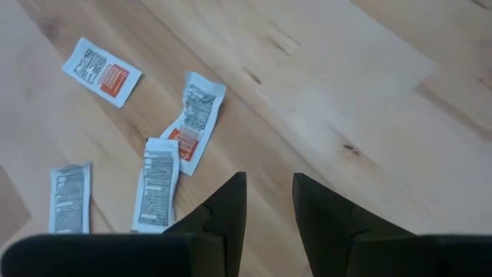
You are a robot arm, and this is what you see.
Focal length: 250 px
Reaching the small white packet at [108, 76] means the fingers travel 11.5 centimeters to the left, 3.4 centimeters up and 9.5 centimeters forward.
